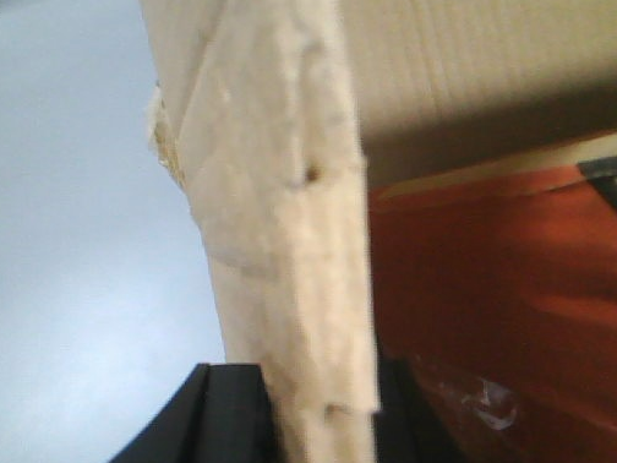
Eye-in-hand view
What distance separates the brown cardboard box at [294, 206] from the camera? Answer in a sentence.
The camera is separated from the brown cardboard box at [294, 206] by 8.6 cm.

What's the straight distance from the spot at pixel [331, 300] over to the brown cardboard box at [294, 206]? Answer in a sentence.
The distance of the spot at pixel [331, 300] from the brown cardboard box at [294, 206] is about 1.4 cm.

I want to know how far the spot at pixel [342, 210] is from the spot at pixel [578, 325]. Answer in a sentence.
The distance of the spot at pixel [342, 210] from the spot at pixel [578, 325] is about 14.9 cm.

Measure how far the spot at pixel [240, 30] and the spot at pixel [540, 357] are from each other. Answer in a sentence.
The distance from the spot at pixel [240, 30] to the spot at pixel [540, 357] is 18.2 cm.

How far does the spot at pixel [331, 300] lie from the point of view of this shot? Answer in a sentence.
The distance from the camera to the spot at pixel [331, 300] is 8.4 cm.

